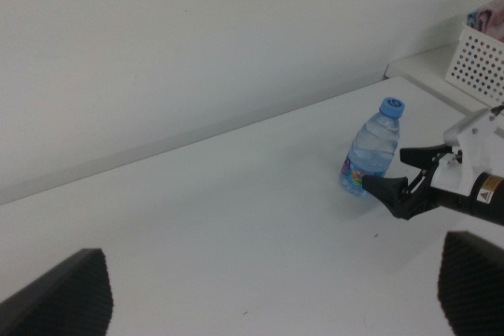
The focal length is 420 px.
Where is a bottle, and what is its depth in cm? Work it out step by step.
Pixel: (371, 150)
Edges: (355, 137), (394, 155)
Size in pixels = sqrt((394 - 355)^2 + (155 - 137)^2) = 43 px
Real size ≈ 6.3 cm
Depth = focal length * real size / size in pixels = 420 * 6.3 / 43 = 61.5 cm
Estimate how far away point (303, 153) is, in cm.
72.9
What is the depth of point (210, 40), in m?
0.68
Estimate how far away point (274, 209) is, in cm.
63.0
